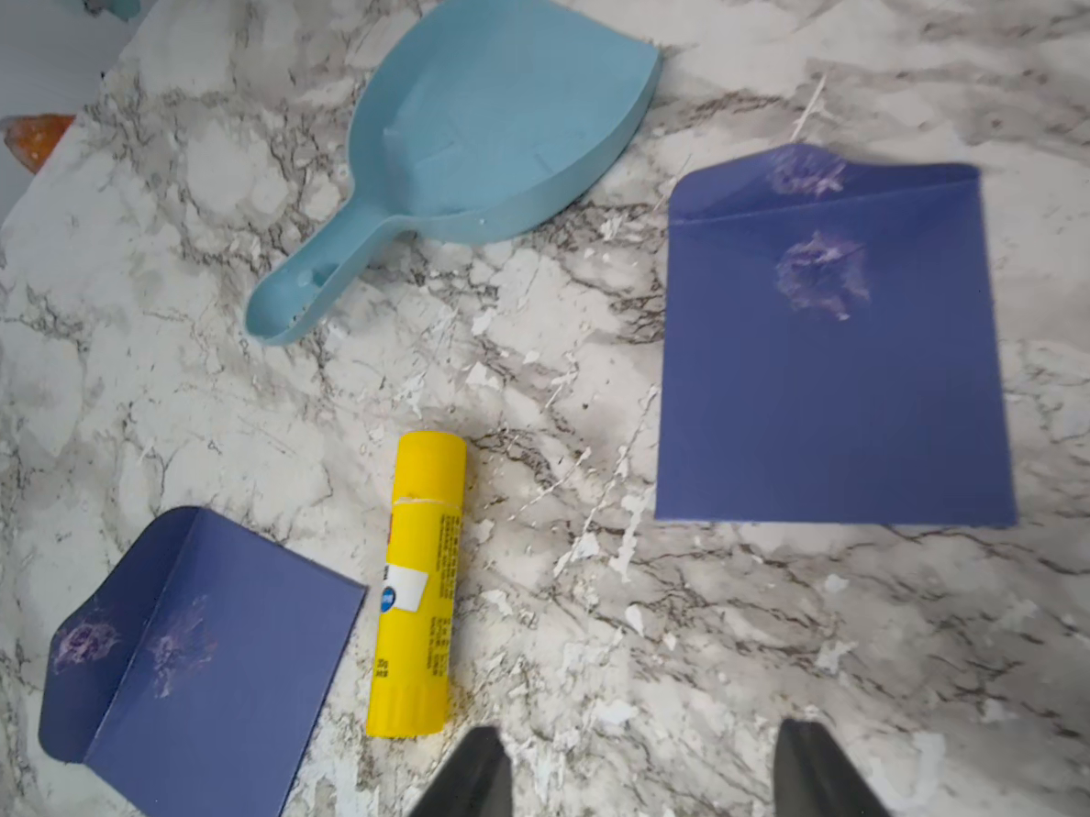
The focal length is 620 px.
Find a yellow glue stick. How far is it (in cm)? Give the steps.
Location: (405, 710)
Edges: (384, 581), (453, 589)
Size in the image = √((453 - 384)² + (589 - 581)²) = 69 px
True size ≈ 2.4 cm
Distance = focal length · true size / size in the image = 620 · 2.4 / 69 = 21.6 cm
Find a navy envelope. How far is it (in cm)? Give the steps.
Location: (834, 381)
Edges: (665, 331), (996, 337)
Size in the image = √((996 - 665)² + (337 - 331)²) = 331 px
True size ≈ 11.0 cm
Distance = focal length · true size / size in the image = 620 · 11.0 / 331 = 20.6 cm
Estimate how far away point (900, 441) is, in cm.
19.5
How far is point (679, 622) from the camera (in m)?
0.20
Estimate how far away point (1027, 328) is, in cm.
19.3
